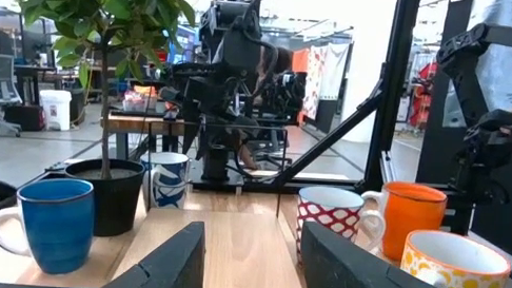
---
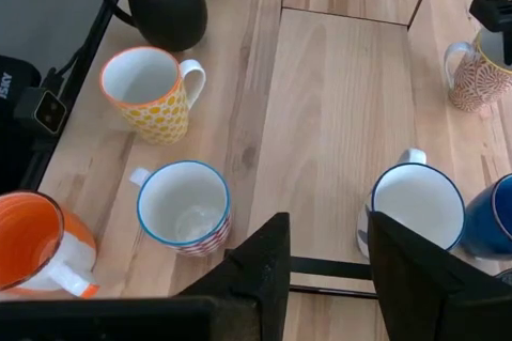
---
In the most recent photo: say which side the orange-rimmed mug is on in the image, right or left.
left

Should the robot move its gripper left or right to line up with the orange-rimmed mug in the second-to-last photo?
right

